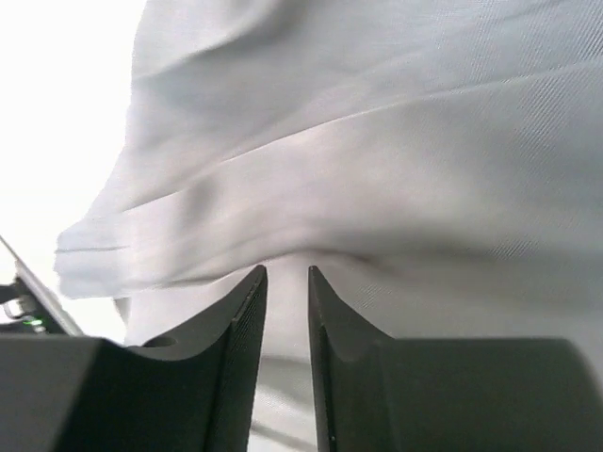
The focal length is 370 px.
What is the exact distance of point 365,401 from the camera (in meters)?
0.050

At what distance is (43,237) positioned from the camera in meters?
0.489

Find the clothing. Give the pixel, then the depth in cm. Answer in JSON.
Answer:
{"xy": [377, 142], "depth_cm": 16.3}

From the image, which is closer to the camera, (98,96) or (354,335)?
(354,335)

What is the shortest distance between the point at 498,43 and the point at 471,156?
0.137 feet

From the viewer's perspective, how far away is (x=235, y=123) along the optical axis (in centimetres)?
22.4

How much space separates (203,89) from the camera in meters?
0.221

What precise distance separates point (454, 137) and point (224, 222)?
142 millimetres

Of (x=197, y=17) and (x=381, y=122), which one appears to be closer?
(x=381, y=122)

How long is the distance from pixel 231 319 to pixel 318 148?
0.108 m

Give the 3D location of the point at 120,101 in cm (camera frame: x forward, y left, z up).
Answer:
(27.5, 13.7, 9.8)

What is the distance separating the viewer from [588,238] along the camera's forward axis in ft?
0.433

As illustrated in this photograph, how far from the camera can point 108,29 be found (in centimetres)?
26.2

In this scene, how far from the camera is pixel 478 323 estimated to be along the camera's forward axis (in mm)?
165

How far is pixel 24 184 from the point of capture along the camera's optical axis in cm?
47.1

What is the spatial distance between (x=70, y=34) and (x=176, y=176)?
0.161 meters

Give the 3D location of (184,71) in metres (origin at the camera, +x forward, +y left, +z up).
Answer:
(0.219, 0.070, 0.096)

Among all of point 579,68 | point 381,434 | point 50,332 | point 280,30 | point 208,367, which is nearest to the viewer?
point 381,434
